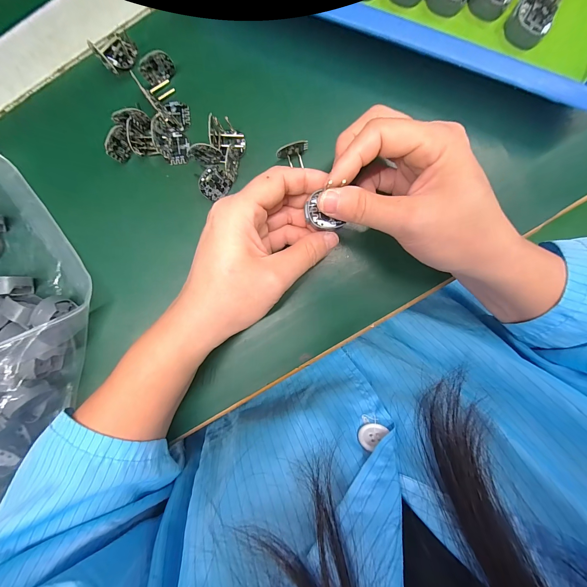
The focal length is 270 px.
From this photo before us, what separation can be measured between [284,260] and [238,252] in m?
0.027

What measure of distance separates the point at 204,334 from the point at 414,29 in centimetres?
23.5

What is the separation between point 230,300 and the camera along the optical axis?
0.150 metres

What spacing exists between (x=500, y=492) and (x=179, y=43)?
0.353 m

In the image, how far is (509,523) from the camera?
0.401ft

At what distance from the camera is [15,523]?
152 millimetres

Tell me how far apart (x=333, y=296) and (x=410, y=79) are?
17.2cm

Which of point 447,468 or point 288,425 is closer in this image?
point 447,468

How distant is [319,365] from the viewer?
0.244 m

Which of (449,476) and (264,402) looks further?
(264,402)

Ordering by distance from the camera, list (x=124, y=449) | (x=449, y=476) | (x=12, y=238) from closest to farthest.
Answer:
1. (x=449, y=476)
2. (x=124, y=449)
3. (x=12, y=238)

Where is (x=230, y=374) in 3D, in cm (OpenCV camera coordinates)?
(-5.2, 6.7, 22.3)

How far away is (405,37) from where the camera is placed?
177 millimetres

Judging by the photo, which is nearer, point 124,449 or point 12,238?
point 124,449

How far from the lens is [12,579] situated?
13.8 centimetres

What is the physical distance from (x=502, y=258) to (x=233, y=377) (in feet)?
0.658

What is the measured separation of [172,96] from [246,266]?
0.540 ft

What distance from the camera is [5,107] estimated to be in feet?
0.701

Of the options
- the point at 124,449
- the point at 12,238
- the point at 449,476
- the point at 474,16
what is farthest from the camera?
the point at 12,238

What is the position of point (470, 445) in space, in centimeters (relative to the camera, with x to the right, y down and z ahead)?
(9.7, 8.4, 14.8)

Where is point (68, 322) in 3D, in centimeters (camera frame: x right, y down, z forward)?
(-16.5, 2.1, 19.8)

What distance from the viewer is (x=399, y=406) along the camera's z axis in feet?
0.584

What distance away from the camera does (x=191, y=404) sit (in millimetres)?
222
